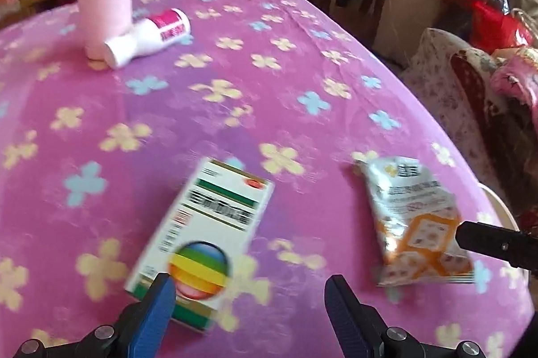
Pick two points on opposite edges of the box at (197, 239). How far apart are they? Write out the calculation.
Real size ≈ 4.8 cm
Endpoints: (161, 223), (236, 257)
Apparent size = √((236 - 161)² + (257 - 223)²) = 82 px
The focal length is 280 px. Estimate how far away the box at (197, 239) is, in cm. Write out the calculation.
Depth = focal length · real size / apparent size = 280 · 4.8 / 82 = 16.4 cm
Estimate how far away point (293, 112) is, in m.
0.266
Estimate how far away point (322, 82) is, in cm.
31.0
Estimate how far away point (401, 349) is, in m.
0.066
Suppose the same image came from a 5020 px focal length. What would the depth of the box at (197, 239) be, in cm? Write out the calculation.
Depth = focal length · real size / apparent size = 5020 · 4.8 / 82 = 293.9 cm
